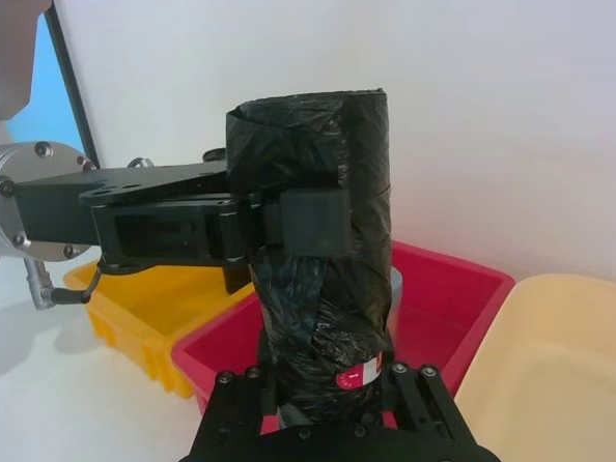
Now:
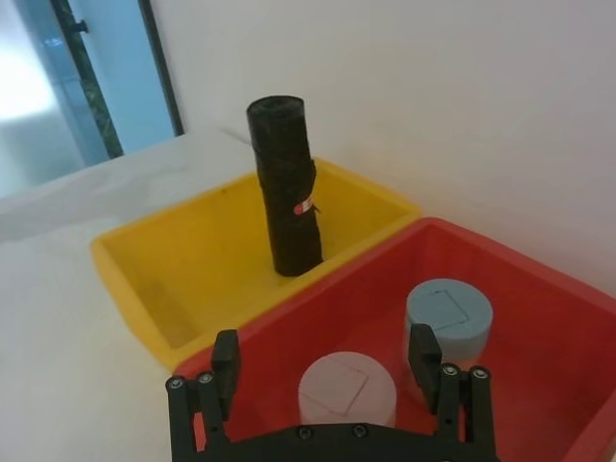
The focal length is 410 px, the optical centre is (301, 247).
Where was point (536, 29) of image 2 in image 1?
[407, 104]
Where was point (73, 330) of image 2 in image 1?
[42, 360]
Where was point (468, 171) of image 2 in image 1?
hidden
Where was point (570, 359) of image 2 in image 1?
[458, 315]
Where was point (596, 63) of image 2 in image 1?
[443, 124]
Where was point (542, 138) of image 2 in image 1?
[420, 172]
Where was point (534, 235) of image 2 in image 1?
[424, 241]
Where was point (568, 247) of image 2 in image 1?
[446, 245]
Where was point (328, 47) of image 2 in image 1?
hidden
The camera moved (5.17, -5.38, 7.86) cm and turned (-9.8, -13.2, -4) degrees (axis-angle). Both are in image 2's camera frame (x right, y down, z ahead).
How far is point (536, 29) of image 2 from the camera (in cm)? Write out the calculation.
Match in image 1: (407, 104)
Lens distortion: small
Corrected for the turn = (407, 104) rotated by (9.8, 13.2, 4) degrees = (546, 13)
Parallax in y = 13 − 29 = -16 px
Pixels from centre = 13 − 247 = -234 px
Depth = (focal length × move down − pixels from centre × move ahead) ÷ parallax = (410 × (-5.38) − (-234) × 7.86) ÷ (-16) = (-2205.8 − (-1839.24)) ÷ (-16) = -366.56 ÷ (-16) = 22.9 cm
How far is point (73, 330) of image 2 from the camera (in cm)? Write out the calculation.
Match in image 1: (42, 360)
Lens distortion: small
Corrected for the turn = (42, 360) rotated by (9.8, 13.2, 4) degrees = (160, 266)
Parallax in x = 160 − 73 = 87 px
Pixels from centre = 160 − 301 = -141 px
Depth = (focal length × move right − pixels from centre × move ahead) ÷ parallax = (410 × 5.17 − (-141) × 7.86) ÷ 87 = (2119.7 − (-1108.26)) ÷ 87 = 3227.96 ÷ 87 = 37.1 cm
